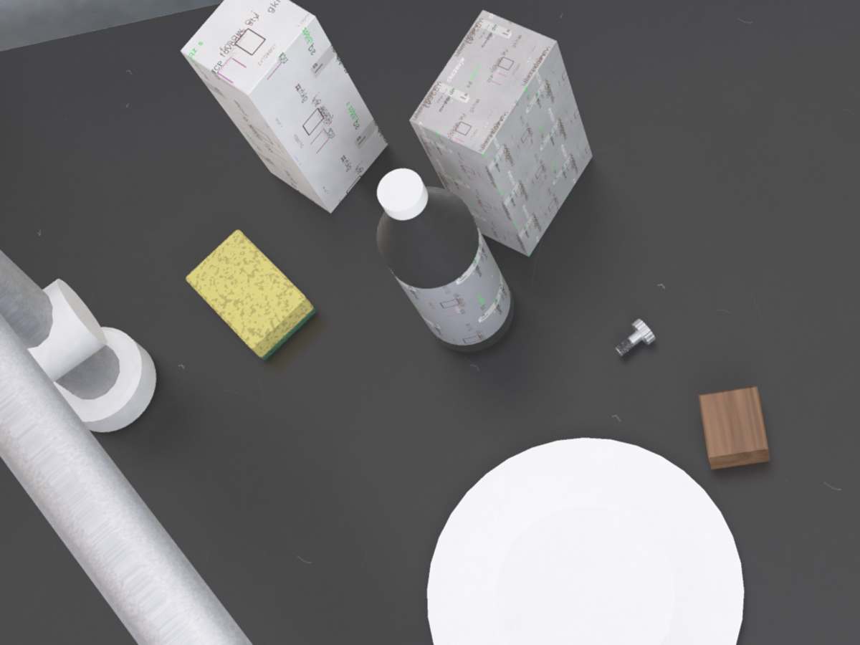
For the log: distance between the spot at pixel (89, 297) and the sponge located at (251, 294), in millimeters? Roughly is fine.
157 mm
For the log: distance between the bolt located at (636, 337) and the block located at (734, 428), in millimeters? Roughly is fine.
104 mm
For the log: distance between the spot at pixel (529, 214) and the box located at (505, 130), in millimeters? Roughly is fine.
114 mm
For the log: distance between the spot at pixel (205, 98) and the spot at pixel (631, 221), in millimeters? Roughly is fine.
387 mm
For the log: distance between the spot at pixel (584, 163) and the spot at pixel (716, 466), in millimeters? Roughly is fine.
261 mm
i need the depth for the sponge located at (251, 294)
Measure in millimeters. Roughly is fine.
1148 mm
camera to the spot at pixel (390, 286) distance pls
Measure in millimeters. Roughly is fine.
1154 mm
